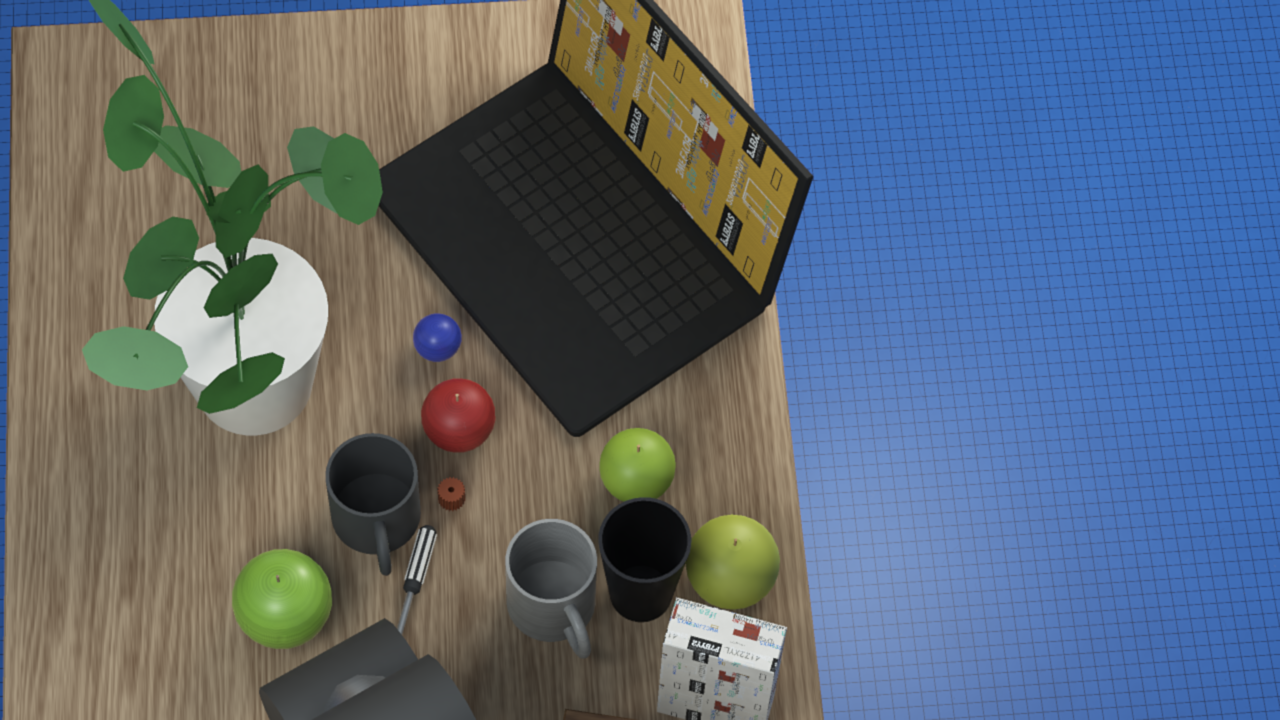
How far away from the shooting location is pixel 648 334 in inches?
108.32

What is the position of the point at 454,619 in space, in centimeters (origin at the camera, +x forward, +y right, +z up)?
(263.7, -15.7, -22.0)

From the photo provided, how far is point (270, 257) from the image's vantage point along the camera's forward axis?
8.229ft

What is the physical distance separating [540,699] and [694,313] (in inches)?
15.14

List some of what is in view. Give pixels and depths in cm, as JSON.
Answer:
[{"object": "cup", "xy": [643, 556], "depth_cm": 264.6}]

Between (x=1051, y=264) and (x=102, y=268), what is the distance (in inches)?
50.12

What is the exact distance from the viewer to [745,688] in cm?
250.3

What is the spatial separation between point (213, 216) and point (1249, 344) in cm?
152.6

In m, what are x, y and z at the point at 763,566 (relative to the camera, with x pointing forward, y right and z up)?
(2.598, 0.103, -0.173)

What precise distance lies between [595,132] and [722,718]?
583 millimetres

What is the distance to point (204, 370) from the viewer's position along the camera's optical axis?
2.591 m

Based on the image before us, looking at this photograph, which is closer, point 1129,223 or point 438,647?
point 438,647

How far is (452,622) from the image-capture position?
8.648 feet

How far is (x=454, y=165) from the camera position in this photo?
2.826m

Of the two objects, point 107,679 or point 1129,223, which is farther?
point 1129,223

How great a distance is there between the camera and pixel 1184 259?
362.5cm

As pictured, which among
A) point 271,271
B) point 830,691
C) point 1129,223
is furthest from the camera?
point 1129,223

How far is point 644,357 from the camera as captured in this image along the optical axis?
8.996 feet
